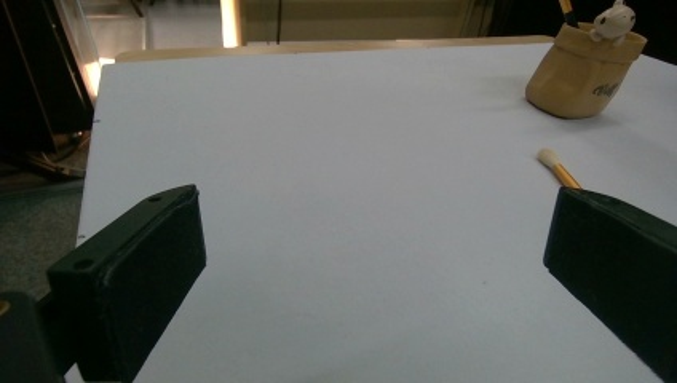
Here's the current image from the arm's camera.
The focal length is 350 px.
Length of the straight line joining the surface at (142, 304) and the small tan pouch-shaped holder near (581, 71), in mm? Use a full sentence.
Taking depth into account, the surface at (142, 304) and the small tan pouch-shaped holder near (581, 71) are 394 mm apart.
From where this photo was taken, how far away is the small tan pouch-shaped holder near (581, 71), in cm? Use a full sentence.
The small tan pouch-shaped holder near (581, 71) appears at a camera distance of 32.3 cm.
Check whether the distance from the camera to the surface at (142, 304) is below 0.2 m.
yes
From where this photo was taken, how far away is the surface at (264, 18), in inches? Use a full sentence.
In this image, the depth of the surface at (264, 18) is roughly 58.0 in.
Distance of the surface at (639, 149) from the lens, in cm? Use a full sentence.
In this image, the depth of the surface at (639, 149) is roughly 31.8 cm.
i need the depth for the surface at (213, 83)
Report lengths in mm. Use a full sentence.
Looking through the camera, the surface at (213, 83) is about 335 mm away.
